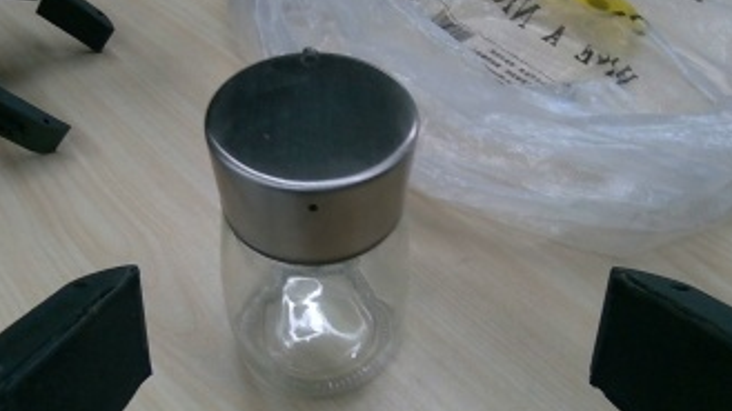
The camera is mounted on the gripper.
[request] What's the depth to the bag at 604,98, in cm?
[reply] 27.3
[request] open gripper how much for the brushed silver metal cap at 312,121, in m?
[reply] 0.046
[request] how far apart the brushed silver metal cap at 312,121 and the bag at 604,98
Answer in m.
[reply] 0.234
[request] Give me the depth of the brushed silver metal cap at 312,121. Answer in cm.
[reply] 11.3
